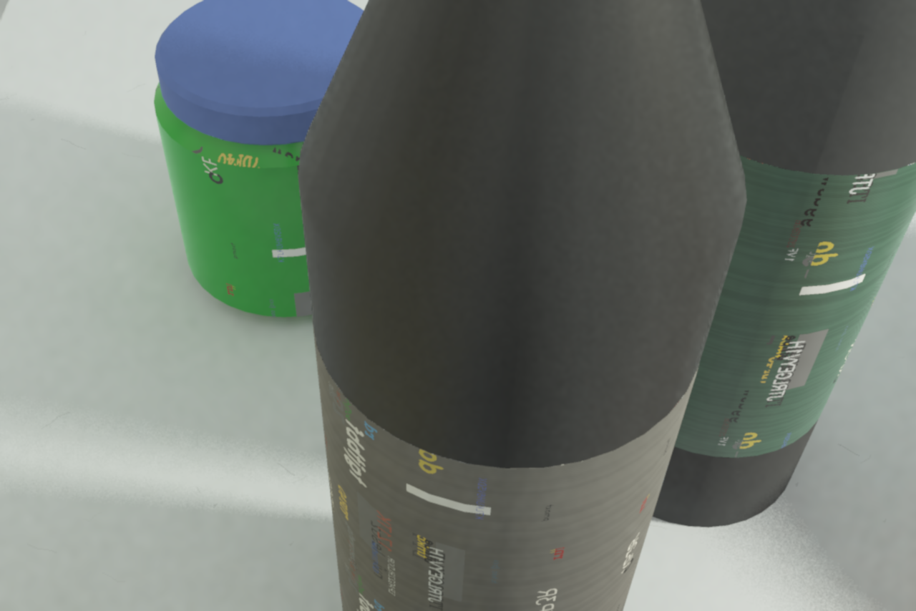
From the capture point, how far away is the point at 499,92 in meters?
0.14

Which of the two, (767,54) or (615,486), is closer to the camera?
(615,486)

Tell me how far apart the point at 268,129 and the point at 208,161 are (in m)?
0.03

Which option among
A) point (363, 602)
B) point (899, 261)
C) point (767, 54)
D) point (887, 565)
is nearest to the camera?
point (767, 54)

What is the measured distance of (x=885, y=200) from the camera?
0.25 meters

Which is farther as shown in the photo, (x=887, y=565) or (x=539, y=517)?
(x=887, y=565)

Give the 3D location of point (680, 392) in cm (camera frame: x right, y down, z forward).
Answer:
(4.0, 1.6, 19.0)

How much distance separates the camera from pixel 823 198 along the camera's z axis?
24.3 centimetres

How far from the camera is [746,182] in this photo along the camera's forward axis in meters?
0.24

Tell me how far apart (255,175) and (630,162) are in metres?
0.22

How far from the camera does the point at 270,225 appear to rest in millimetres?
362

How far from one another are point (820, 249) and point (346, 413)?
0.13 m

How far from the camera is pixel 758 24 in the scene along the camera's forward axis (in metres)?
0.22

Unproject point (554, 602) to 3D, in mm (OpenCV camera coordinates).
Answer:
(20, 62, 220)

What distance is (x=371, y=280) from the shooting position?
6.31 inches

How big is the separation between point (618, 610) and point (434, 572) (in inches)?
2.52

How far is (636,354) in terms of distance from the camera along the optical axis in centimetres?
16.5

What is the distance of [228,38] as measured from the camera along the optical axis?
1.177 feet

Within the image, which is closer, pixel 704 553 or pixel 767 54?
pixel 767 54

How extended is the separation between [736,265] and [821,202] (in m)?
0.03

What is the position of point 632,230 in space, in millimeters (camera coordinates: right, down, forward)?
(25, -11, 152)

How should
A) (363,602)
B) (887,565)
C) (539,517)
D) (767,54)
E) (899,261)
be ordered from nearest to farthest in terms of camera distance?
(539,517)
(767,54)
(363,602)
(887,565)
(899,261)
